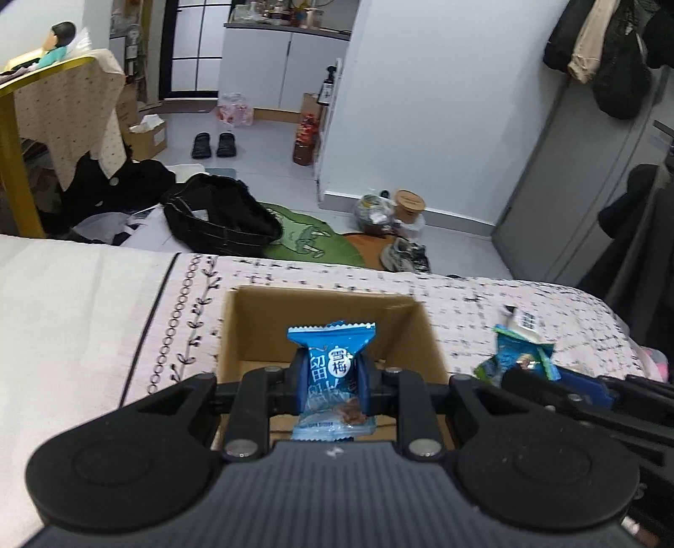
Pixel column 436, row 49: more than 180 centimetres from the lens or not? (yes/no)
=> no
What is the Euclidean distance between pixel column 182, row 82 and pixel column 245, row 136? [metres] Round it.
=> roughly 1.29 metres
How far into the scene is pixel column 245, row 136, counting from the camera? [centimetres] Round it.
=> roughly 185 centimetres
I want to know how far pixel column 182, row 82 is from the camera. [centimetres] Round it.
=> roughly 224 centimetres
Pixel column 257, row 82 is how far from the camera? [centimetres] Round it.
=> roughly 194 centimetres
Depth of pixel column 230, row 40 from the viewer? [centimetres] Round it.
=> roughly 168 centimetres
